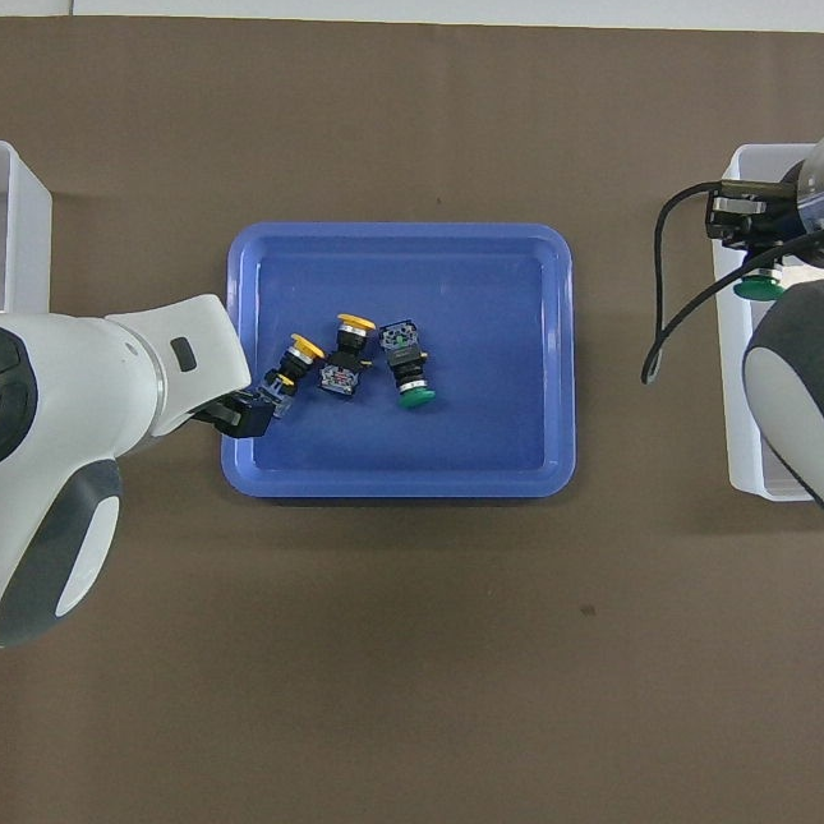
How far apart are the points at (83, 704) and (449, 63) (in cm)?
73.5
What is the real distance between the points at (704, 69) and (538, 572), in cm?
55.3
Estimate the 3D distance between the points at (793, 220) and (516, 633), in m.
0.491
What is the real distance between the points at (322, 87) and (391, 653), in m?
0.582
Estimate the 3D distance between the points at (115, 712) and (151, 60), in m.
0.658
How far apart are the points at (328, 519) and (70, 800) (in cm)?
34.9
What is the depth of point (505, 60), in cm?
92.8
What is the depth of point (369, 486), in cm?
84.2
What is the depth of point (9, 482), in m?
0.420
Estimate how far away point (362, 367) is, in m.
0.860
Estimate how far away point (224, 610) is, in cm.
84.7
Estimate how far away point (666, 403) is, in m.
0.883
